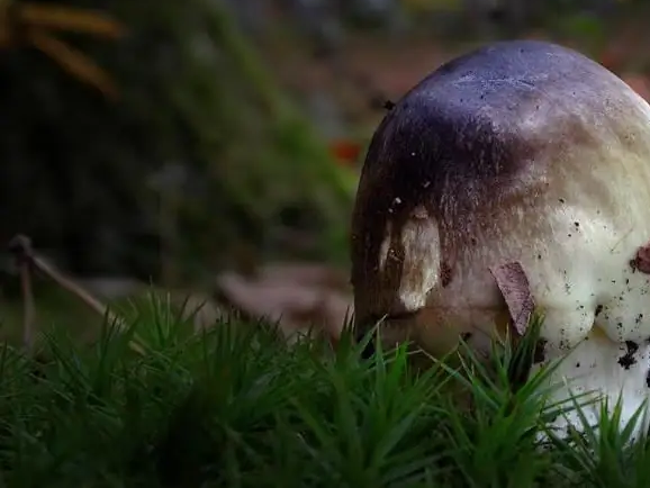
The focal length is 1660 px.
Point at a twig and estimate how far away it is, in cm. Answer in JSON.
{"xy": [63, 282], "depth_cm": 34.4}
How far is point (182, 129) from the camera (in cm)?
55.0
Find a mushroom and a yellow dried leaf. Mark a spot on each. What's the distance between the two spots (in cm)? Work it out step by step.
Mushroom: at (530, 220), depth ≈ 28.7 cm
Yellow dried leaf: at (70, 20), depth ≈ 49.4 cm
Offset across the image ≈ 13.4 cm
Depth offset = 49.4 - 28.7 = 20.7 cm
Total distance = √(offset across the image² + depth offset²) = √(13.4² + 20.7²) = 24.7 cm
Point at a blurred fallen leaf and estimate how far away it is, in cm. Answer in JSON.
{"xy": [291, 298], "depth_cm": 46.7}
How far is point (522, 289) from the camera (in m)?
0.286
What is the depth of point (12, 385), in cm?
28.9
